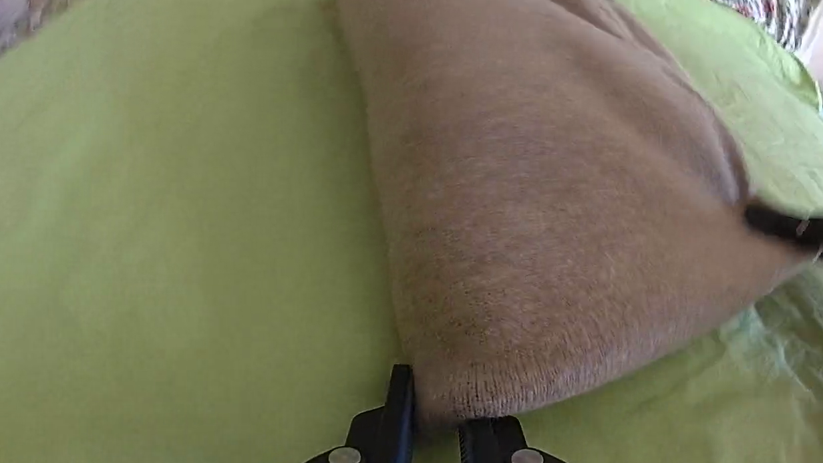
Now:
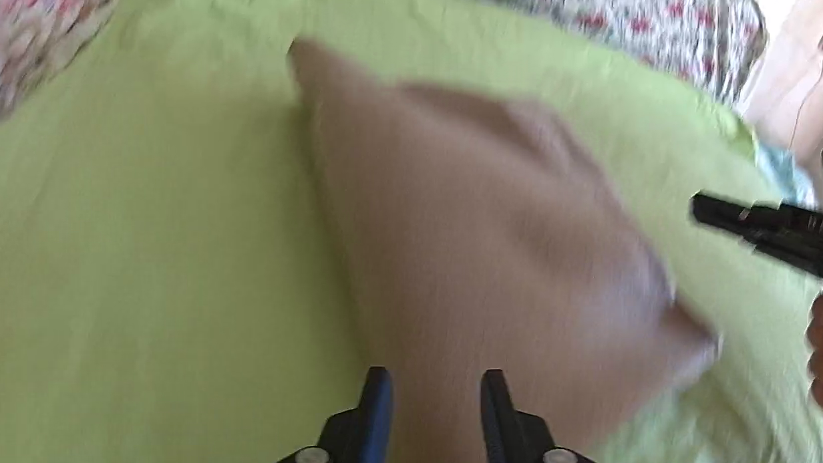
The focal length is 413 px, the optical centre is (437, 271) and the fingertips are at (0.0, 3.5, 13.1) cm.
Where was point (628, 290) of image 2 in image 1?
[707, 171]
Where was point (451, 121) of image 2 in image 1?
out of view
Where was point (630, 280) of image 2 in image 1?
[709, 160]
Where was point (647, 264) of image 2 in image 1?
[725, 146]
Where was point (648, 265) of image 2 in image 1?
[726, 148]
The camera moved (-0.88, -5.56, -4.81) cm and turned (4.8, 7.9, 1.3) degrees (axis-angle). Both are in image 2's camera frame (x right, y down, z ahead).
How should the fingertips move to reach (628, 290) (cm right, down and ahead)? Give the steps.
Match in image 1: (707, 171)
Lens distortion: too large to triangulate
Depth by eye ≈ 24.6 cm
Right of the camera ≈ 12.3 cm
Down from the camera ≈ 1.2 cm
Offset = (right, down, depth) − fingertips = (12.3, 1.2, 24.6) − (0.0, 3.5, 13.1) = (12.3, -2.3, 11.5) cm
Would closing now pinch that exact spot? no
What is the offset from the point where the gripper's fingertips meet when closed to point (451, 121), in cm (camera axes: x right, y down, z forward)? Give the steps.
Match in image 1: out of view, so can't triangulate
Depth by eye ≈ 28.7 cm
Right of the camera ≈ 1.0 cm
Down from the camera ≈ -10.9 cm
Offset = (right, down, depth) − fingertips = (1.0, -10.9, 28.7) − (0.0, 3.5, 13.1) = (1.0, -14.4, 15.6) cm
Would closing now pinch that exact spot? no
